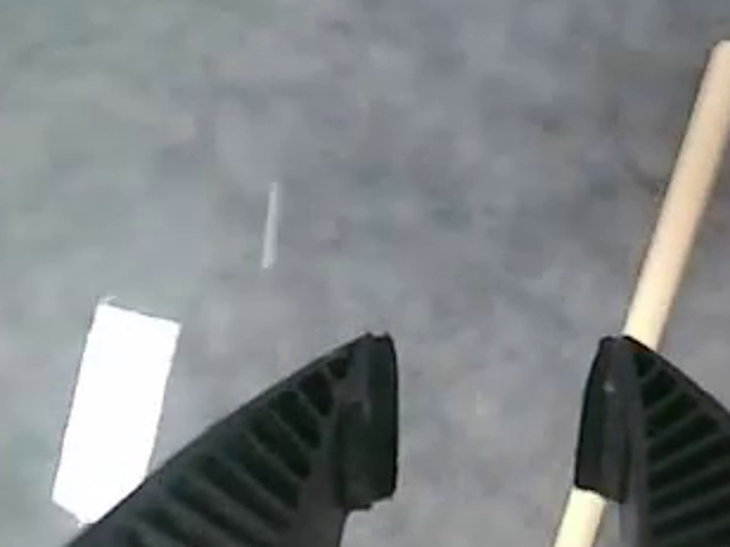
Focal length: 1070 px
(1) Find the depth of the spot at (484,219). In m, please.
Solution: 0.161 meters
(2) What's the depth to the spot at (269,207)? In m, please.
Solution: 0.165 meters
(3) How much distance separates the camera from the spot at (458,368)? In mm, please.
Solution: 167 millimeters
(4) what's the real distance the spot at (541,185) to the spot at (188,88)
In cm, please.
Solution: 5.5 centimeters
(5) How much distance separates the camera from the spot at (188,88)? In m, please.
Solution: 0.162 meters
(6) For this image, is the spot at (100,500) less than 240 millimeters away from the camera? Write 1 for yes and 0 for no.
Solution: 1
